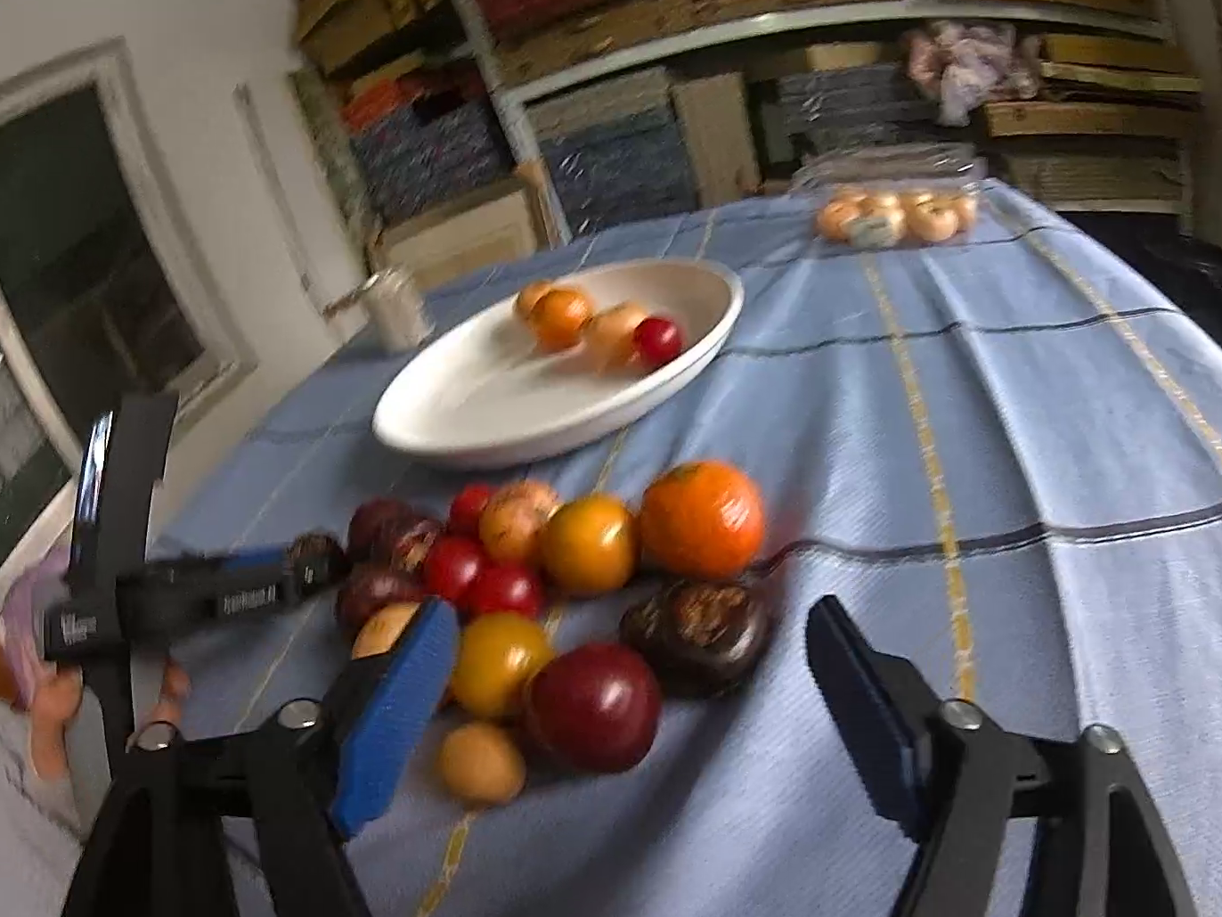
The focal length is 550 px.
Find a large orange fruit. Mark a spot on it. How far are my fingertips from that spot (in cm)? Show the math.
Where the fingertips would meet: at (633, 614), depth ≈ 12.9 cm
Large orange fruit: at (704, 517), depth ≈ 18.5 cm
Ahead = object depth − fingertip depth = 18.5 − 12.9 = 5.6 cm
Right of the fingertips ≈ 2.5 cm
Down from the fingertips ≈ -1.8 cm
Total distance = √(ahead² + right² + down²) = √(5.6² + 2.5² + (-1.8)²) = 6.4 cm
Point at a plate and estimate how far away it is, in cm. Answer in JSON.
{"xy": [481, 397], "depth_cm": 38.3}
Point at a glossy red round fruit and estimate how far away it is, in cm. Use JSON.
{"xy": [594, 707], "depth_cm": 13.9}
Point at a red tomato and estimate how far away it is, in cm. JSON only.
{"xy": [505, 585], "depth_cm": 20.1}
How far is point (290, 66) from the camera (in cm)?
116.2
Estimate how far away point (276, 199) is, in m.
1.237
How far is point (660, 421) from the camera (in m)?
0.292
